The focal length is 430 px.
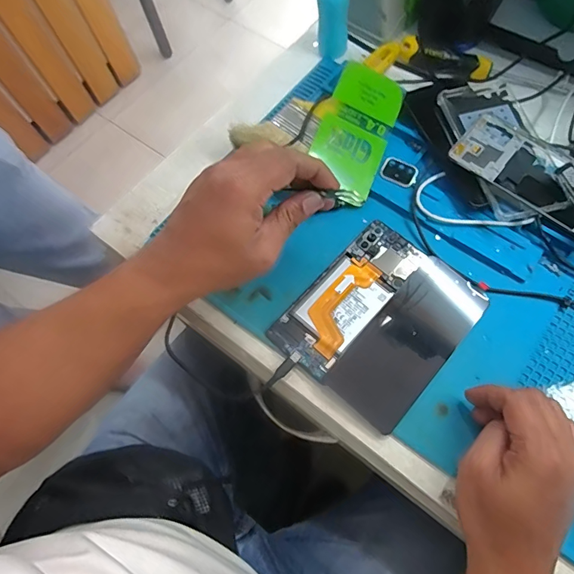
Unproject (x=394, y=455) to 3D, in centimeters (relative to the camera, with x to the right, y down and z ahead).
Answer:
(8.9, 13.9, 34.4)

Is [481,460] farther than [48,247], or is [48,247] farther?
[48,247]

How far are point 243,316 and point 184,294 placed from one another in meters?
0.09

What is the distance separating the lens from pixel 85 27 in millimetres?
1363

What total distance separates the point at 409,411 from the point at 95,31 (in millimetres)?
1509

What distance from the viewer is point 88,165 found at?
149.3 cm

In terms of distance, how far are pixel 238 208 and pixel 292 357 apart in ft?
0.47

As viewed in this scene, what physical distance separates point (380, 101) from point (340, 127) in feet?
0.20

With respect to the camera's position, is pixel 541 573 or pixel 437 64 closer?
pixel 541 573

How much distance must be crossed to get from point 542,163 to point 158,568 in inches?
19.53

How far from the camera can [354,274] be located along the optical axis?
399 millimetres

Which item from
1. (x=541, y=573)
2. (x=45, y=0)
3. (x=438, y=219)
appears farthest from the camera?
(x=45, y=0)

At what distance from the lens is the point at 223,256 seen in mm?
305

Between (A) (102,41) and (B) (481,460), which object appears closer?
(B) (481,460)

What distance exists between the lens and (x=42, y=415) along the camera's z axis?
0.35 meters

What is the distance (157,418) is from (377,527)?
302 millimetres

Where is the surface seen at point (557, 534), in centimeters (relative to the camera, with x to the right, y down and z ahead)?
(17.6, 16.1, 25.9)

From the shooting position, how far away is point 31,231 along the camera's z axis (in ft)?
2.38

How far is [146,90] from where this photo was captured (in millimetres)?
1549

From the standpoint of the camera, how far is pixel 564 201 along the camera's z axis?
1.268 feet

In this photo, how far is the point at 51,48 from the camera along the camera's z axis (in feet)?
4.45

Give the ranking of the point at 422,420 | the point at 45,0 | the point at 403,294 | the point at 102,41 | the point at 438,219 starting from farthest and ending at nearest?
the point at 102,41, the point at 45,0, the point at 403,294, the point at 438,219, the point at 422,420

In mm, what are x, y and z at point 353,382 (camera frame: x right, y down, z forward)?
(132, 188, 832)
